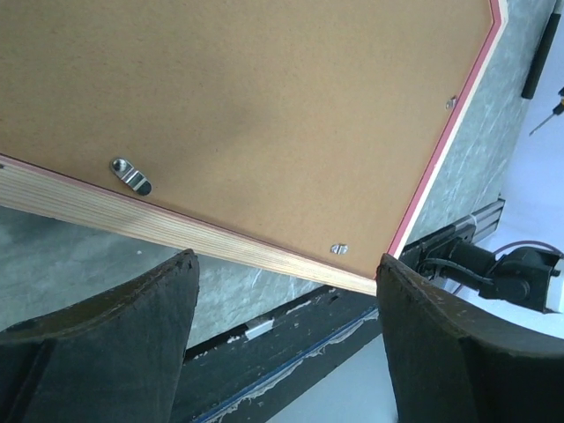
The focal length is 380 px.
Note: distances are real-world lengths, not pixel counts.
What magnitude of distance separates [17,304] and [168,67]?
123 millimetres

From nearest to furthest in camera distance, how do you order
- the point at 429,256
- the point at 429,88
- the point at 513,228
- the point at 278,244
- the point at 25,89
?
the point at 25,89
the point at 278,244
the point at 429,88
the point at 429,256
the point at 513,228

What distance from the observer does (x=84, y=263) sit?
0.185 meters

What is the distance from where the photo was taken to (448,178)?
492mm

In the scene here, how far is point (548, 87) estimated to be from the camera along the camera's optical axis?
678mm

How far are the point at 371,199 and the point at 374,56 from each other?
0.122 meters

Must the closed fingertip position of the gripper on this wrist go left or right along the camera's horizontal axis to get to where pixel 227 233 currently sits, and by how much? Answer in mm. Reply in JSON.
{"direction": "left", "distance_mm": 33}

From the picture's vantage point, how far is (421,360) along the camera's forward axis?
0.090 metres

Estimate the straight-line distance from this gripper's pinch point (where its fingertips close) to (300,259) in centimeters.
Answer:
12.9

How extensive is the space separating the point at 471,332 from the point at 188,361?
0.225m

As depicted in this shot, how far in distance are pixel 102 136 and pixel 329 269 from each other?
0.673 ft

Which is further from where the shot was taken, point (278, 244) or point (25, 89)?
point (278, 244)

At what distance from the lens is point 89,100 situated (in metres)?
0.152

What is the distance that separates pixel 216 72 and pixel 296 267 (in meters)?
0.147

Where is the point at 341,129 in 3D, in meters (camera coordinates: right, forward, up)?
(0.043, 0.271, 0.059)

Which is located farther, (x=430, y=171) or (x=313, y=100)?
(x=430, y=171)

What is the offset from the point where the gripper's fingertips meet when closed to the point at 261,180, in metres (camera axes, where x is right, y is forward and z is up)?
(-0.014, 0.083, 0.037)

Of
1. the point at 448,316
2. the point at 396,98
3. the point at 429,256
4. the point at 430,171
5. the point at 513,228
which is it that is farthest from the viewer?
the point at 513,228

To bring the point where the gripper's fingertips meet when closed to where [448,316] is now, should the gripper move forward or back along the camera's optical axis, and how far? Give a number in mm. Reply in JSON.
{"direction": "back", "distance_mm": 67}

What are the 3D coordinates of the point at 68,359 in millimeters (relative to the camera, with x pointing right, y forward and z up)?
(-37, 68, -26)

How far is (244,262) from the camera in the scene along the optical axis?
23.3 centimetres

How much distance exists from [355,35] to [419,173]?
18.6cm

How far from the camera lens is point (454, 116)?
398 mm

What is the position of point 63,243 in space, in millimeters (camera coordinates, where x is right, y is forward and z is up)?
(-97, 174, -14)

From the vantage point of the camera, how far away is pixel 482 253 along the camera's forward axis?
541mm

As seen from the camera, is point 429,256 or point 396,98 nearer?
point 396,98

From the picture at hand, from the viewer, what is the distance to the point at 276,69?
0.691ft
